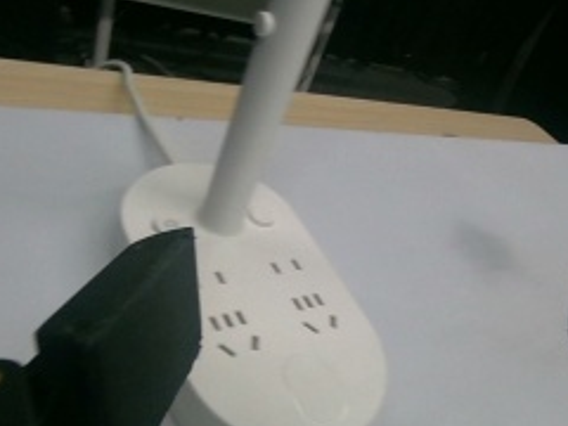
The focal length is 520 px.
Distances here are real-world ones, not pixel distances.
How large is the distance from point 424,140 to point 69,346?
1.608 feet

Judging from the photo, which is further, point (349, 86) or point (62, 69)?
point (349, 86)

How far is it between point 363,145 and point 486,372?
0.234 m

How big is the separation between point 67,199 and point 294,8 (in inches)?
6.89

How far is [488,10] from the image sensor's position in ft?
7.754

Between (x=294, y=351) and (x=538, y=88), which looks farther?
(x=538, y=88)

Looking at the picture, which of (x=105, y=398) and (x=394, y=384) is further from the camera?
(x=394, y=384)

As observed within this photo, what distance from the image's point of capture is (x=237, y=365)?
215 millimetres

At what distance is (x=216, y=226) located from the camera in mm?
267

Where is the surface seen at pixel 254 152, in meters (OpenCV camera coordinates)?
(-0.013, -0.028, 0.240)

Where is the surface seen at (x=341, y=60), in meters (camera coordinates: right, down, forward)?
(0.278, -0.716, 2.414)

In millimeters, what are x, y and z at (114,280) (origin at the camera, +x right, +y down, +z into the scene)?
(-25, 10, 79)

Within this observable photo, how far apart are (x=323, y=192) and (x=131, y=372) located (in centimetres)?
32.1

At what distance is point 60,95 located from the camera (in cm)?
40.8

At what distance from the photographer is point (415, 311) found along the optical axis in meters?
0.324

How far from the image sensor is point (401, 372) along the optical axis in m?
0.283

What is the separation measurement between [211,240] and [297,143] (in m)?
0.185

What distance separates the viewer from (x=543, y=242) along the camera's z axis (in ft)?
1.460

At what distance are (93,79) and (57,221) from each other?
0.629 feet

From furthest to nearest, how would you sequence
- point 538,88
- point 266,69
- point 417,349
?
point 538,88 > point 417,349 > point 266,69

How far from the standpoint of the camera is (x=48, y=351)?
0.218ft

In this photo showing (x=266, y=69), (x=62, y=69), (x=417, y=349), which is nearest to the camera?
(x=266, y=69)

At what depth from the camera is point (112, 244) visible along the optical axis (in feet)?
0.939
